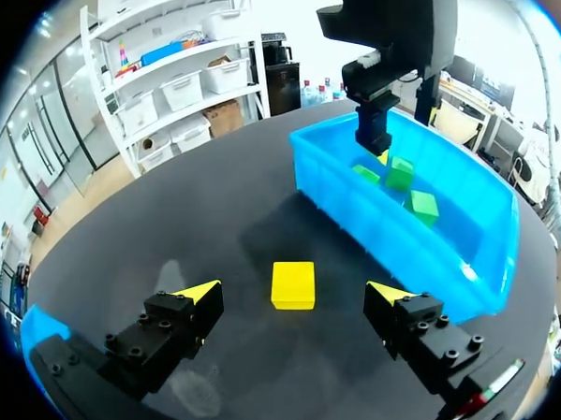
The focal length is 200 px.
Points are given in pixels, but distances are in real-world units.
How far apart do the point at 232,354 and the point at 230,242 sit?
4.27 inches

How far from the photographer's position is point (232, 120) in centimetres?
147.7

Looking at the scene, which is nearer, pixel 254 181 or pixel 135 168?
pixel 254 181

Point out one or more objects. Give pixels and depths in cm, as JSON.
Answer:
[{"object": "yellow cube", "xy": [294, 286], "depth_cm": 13.0}]

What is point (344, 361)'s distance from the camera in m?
0.11

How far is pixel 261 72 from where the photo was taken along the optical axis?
1.18 meters

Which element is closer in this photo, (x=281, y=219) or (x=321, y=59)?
(x=281, y=219)

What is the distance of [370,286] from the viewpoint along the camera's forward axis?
0.323ft

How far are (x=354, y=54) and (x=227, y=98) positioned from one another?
6.044 feet

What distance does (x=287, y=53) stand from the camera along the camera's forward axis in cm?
130.6

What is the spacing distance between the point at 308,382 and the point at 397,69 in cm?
23.2

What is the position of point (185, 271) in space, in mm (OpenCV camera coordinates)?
(-96, 61, 176)

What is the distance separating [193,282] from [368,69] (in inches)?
8.91

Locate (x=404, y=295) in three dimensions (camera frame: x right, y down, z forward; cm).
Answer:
(6.1, 4.3, 7.8)

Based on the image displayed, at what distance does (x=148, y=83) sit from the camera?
3.636 feet

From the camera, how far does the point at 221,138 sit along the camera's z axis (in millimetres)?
346

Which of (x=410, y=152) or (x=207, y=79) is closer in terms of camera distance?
(x=410, y=152)

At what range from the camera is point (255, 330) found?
0.14 m
